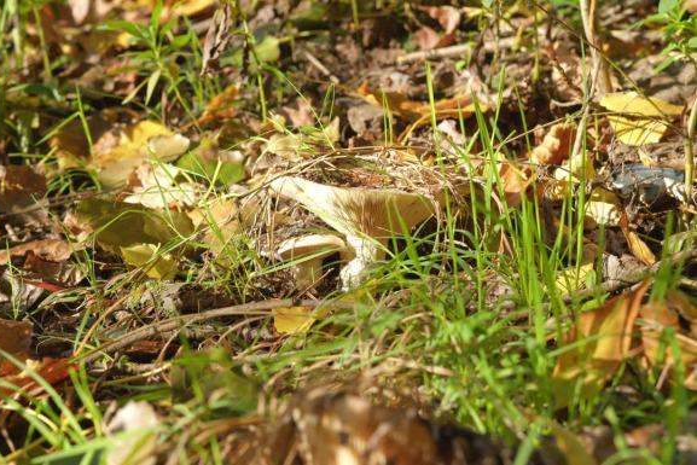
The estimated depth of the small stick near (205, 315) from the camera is 29.6 inches.
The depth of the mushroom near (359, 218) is 30.4 inches.
